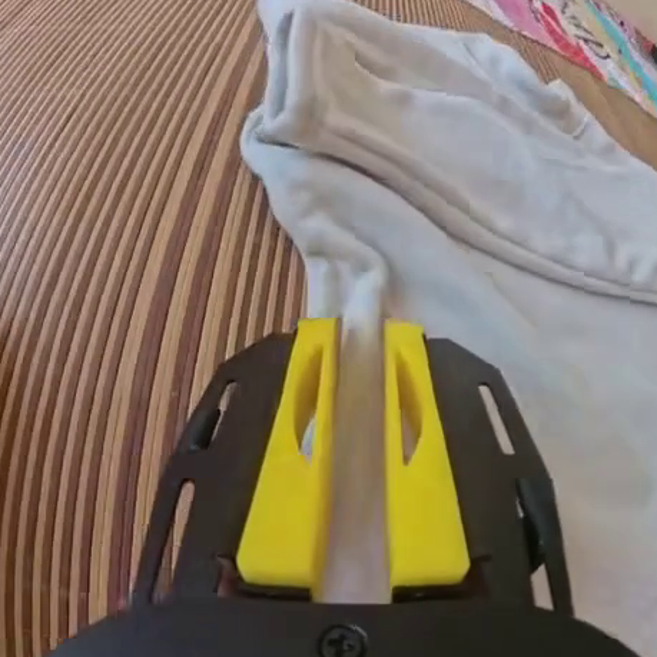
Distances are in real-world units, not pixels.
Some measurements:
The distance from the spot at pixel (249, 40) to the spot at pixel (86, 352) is three hundred eleven millimetres.
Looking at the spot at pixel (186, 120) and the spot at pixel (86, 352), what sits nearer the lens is the spot at pixel (86, 352).
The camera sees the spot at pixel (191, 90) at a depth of two hundred seventy-six millimetres.
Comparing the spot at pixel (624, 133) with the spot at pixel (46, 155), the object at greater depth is the spot at pixel (624, 133).
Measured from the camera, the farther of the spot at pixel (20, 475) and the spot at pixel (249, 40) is the spot at pixel (249, 40).
